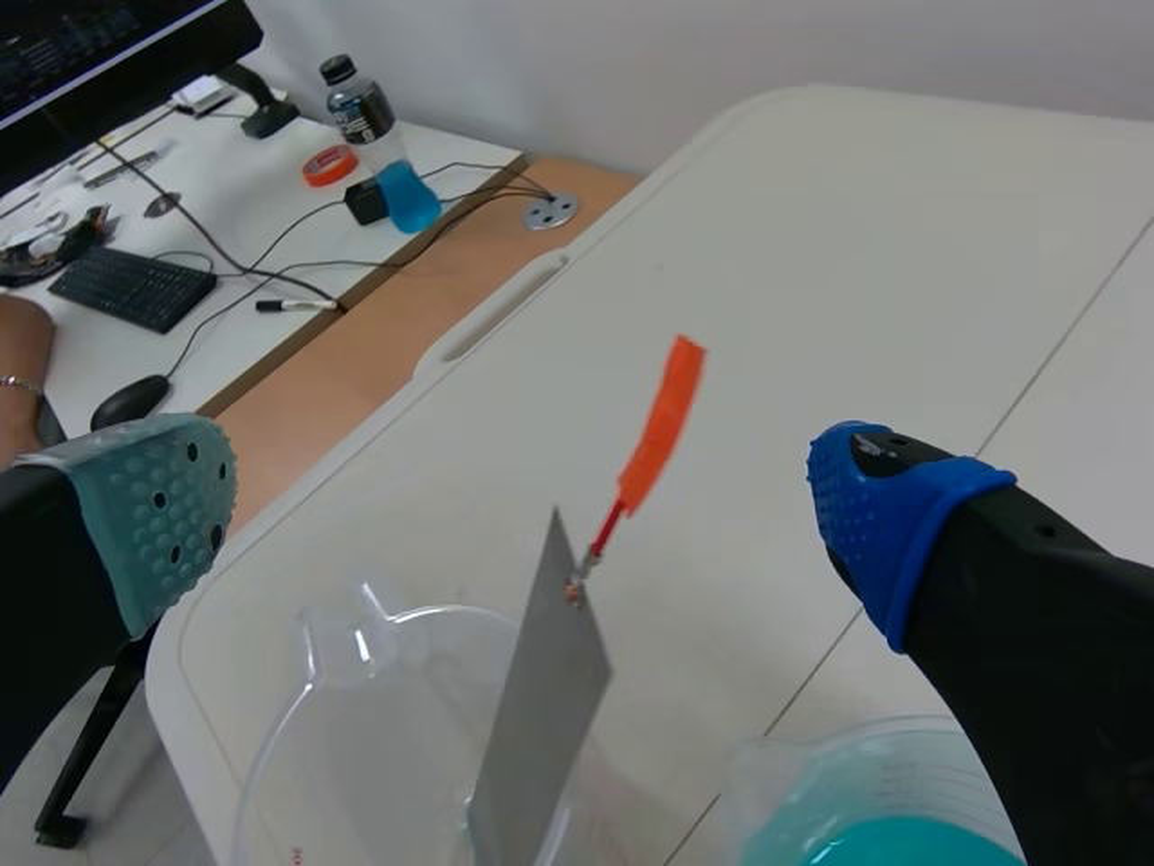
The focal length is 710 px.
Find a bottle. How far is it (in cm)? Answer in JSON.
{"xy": [357, 107], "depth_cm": 81.4}
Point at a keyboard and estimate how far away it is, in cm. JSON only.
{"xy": [150, 293], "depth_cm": 102.2}
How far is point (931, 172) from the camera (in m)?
0.399
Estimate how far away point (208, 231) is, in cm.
113.1
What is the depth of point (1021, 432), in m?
0.285
